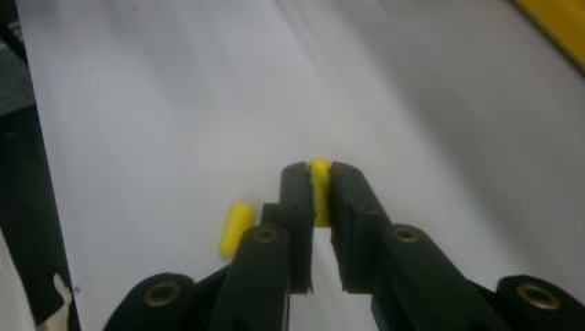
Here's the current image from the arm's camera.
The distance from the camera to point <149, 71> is 176 mm.
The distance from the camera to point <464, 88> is 166 mm.
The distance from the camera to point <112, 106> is 169 mm.
